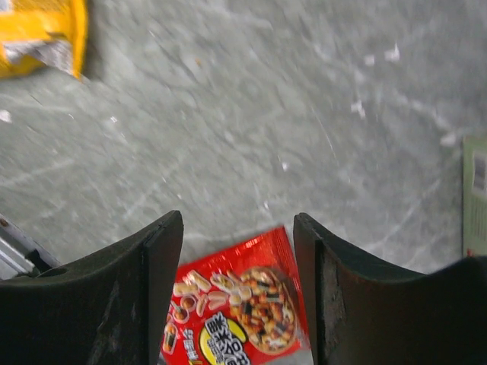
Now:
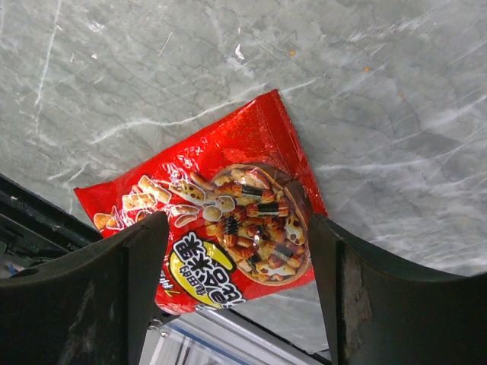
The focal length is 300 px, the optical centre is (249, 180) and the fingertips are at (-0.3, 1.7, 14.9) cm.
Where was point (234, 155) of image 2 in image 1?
[254, 261]
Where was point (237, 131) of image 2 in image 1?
[257, 247]
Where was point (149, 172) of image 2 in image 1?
[196, 268]
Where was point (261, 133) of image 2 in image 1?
[271, 250]
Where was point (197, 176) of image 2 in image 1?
[230, 272]
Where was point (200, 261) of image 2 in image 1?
[223, 334]
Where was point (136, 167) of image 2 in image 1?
[186, 264]
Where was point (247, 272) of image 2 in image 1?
[255, 343]
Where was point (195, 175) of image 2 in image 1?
[229, 271]
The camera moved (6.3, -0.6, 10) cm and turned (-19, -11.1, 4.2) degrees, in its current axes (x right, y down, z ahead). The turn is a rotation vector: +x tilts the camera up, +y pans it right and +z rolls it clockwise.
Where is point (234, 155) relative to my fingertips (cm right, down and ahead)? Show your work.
In image 1: (254, 261)
Lens distortion: small
With the camera's turn undone = (254, 261) rotated by (19, 11.1, -4.2) degrees = (315, 157)
Parallax in x = 315 - 234 = 81 px
Pixels from centre = 315 - 249 = 66 px
Depth = (focal length * move right - pixels from centre * move ahead) / parallax = (300 * 6.3 - 66 * 10) / 81 = (1890 - 660) / 81 = 1230 / 81 = 15.2 cm
Right of the camera = (x - centre x) * depth / focal length = (234 - 249) * 15.2 / 300 = -0.8 cm
Down from the camera = (y - centre y) * depth / focal length = (155 - 180) * 15.2 / 300 = -1.3 cm
Offset = (right, down, depth) - fingertips = (-0.8, -1.3, 15.2) - (-0.3, 1.7, 14.9) = (-0.5, -3.0, 0.3) cm
Between the fingers? no
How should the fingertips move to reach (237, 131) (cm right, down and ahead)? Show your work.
In image 1: (257, 247)
Lens distortion: small
With the camera's turn undone = (257, 247) rotated by (19, 11.1, -4.2) degrees = (317, 144)
Parallax in x = 317 - 237 = 80 px
Pixels from centre = 317 - 249 = 68 px
Depth = (focal length * move right - pixels from centre * move ahead) / parallax = (300 * 6.3 - 68 * 10) / 80 = (1890 - 680) / 80 = 1210 / 80 = 15.1 cm
Right of the camera = (x - centre x) * depth / focal length = (237 - 249) * 15.1 / 300 = -0.6 cm
Down from the camera = (y - centre y) * depth / focal length = (131 - 180) * 15.1 / 300 = -2.5 cm
Offset = (right, down, depth) - fingertips = (-0.6, -2.5, 15.1) - (-0.3, 1.7, 14.9) = (-0.3, -4.2, 0.2) cm
Between the fingers? no
